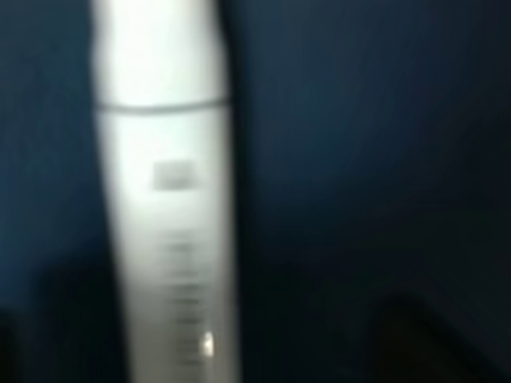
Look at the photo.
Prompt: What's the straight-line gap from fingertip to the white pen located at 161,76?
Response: 42 mm

